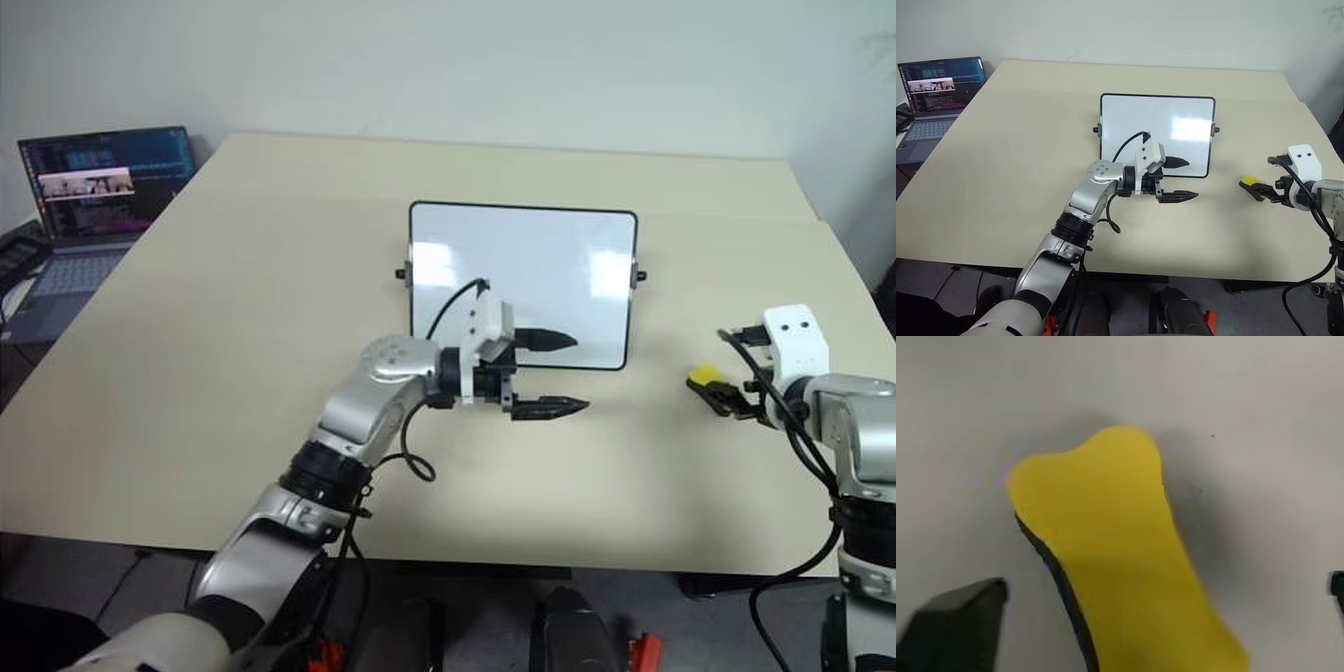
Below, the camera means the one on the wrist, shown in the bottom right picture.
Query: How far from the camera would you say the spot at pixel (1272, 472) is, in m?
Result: 0.16 m.
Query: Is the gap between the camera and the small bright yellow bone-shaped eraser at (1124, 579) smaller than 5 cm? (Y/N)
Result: N.
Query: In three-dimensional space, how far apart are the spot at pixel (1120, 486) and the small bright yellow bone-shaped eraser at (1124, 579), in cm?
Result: 2 cm.
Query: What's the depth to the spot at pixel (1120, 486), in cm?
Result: 13 cm.
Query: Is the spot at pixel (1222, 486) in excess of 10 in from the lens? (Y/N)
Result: N.
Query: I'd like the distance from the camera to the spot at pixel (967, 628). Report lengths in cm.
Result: 8 cm.
